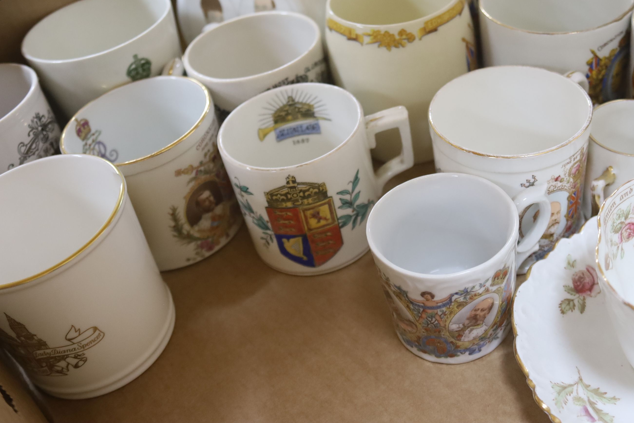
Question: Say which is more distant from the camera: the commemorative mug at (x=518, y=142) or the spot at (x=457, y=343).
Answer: The commemorative mug at (x=518, y=142).

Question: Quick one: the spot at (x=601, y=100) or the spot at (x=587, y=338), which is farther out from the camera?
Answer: The spot at (x=601, y=100).

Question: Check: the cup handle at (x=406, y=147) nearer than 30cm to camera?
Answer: No.

